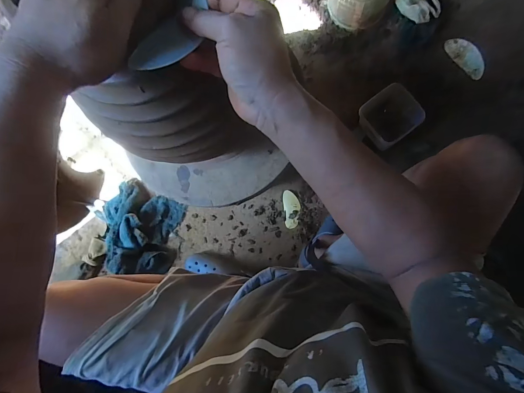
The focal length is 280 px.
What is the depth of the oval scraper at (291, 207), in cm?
82.8
